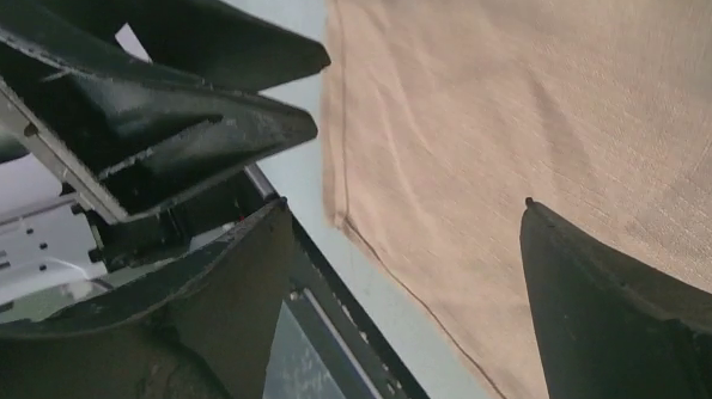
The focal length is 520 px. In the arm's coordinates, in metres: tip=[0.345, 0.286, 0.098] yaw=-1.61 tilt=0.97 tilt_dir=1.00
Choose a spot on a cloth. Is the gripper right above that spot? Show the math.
Cloth: at (618, 102)
Going straight down, the gripper lands at: (582, 131)
Error right in the image ≈ 0.011 m
Error up in the image ≈ 0.015 m
Image right, in the arm's axes = (cos(yaw), sin(yaw)) = (cos(-1.61), sin(-1.61)) = (-0.039, -0.999)
Image up, in the arm's axes = (-sin(yaw), cos(yaw)) = (0.999, -0.039)
Move = error right × image right + error up × image up = 0.011 × (-0.039, -0.999) + 0.015 × (0.999, -0.039) = (0.015, -0.012) m
Goal = tip + move = (0.345, 0.286) + (0.015, -0.012) = (0.360, 0.274) m
Distance to move = √(0.015² + (-0.012)²) = 0.019 m
Lined up (within 0.02 m)? 0.019 < 0.02, so yes
